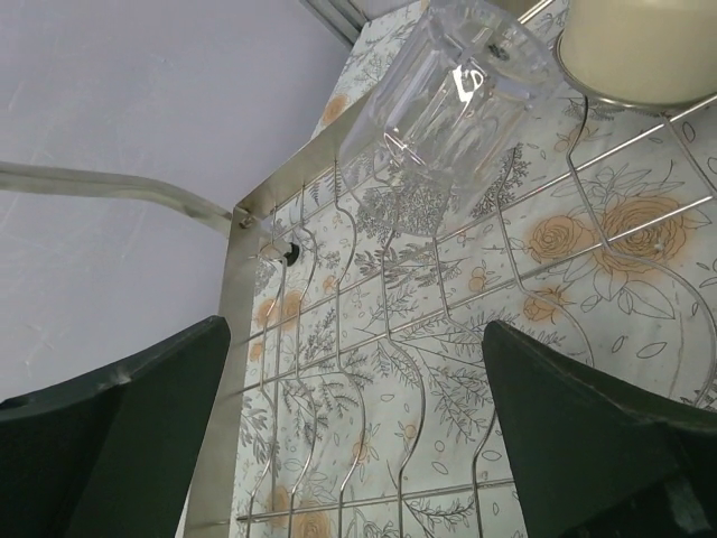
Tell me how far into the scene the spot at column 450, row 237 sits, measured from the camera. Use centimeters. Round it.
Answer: about 29 centimeters
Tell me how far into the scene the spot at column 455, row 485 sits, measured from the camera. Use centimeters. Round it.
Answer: about 23 centimeters
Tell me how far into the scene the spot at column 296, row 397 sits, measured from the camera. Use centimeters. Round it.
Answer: about 35 centimeters
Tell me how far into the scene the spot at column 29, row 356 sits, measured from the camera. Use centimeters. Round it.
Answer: about 41 centimeters
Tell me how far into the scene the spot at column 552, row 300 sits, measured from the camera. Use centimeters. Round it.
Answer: about 23 centimeters
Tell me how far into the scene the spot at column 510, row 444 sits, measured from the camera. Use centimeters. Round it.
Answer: about 12 centimeters
